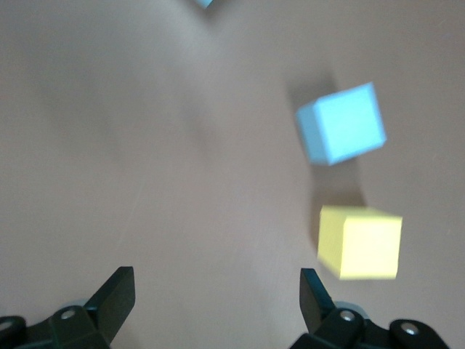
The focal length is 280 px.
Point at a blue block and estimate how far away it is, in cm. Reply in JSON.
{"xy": [341, 123], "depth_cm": 27.5}
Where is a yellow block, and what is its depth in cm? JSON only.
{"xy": [359, 239], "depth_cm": 28.5}
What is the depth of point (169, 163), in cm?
31.8
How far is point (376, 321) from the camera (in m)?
0.36
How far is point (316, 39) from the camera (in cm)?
32.4
